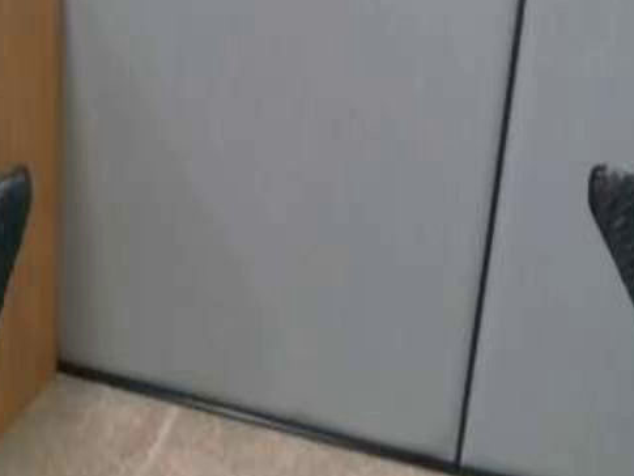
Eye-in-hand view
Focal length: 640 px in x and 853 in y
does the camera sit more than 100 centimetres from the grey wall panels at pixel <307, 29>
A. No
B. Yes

A

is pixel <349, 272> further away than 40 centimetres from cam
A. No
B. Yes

B

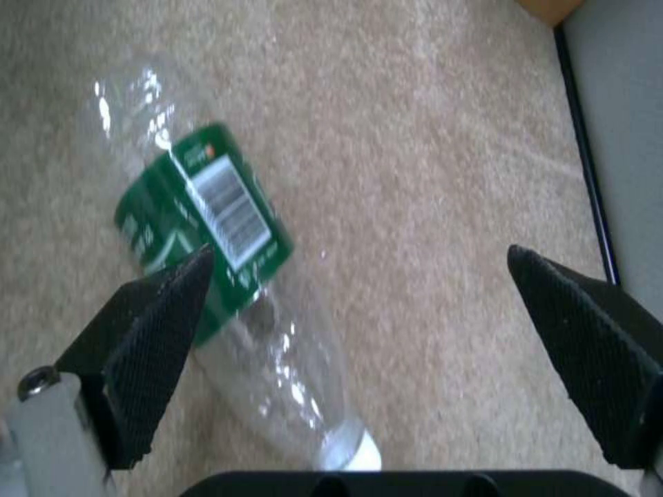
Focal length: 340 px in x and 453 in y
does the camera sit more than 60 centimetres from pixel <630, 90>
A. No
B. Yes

A

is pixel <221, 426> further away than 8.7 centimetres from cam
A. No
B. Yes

B

